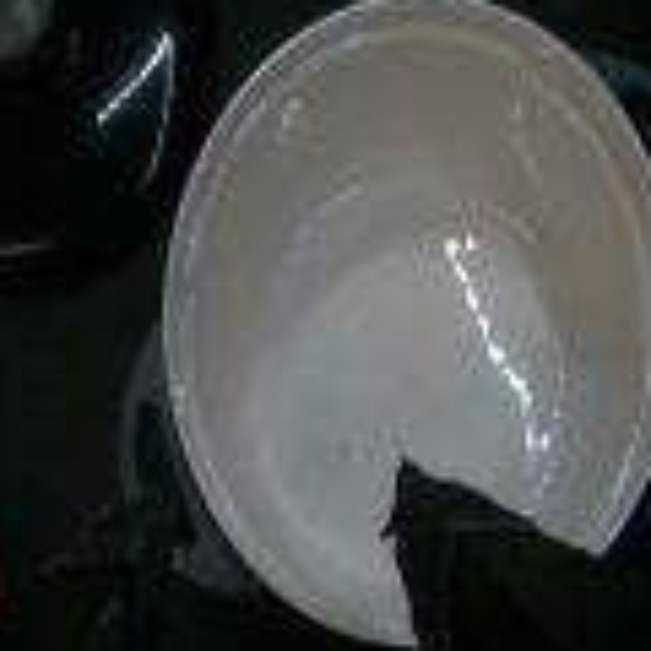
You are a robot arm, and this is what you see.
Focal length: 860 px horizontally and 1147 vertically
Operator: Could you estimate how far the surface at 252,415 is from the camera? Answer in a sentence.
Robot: I'd estimate 0.243 metres.
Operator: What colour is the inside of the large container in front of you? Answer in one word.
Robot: White
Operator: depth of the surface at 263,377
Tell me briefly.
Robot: Depth: 0.248 metres.
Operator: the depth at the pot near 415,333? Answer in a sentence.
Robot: The camera is 0.255 metres from the pot near 415,333.
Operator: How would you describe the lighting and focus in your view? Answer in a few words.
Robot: Dim and blurry
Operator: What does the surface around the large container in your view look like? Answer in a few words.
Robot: A very dark surface
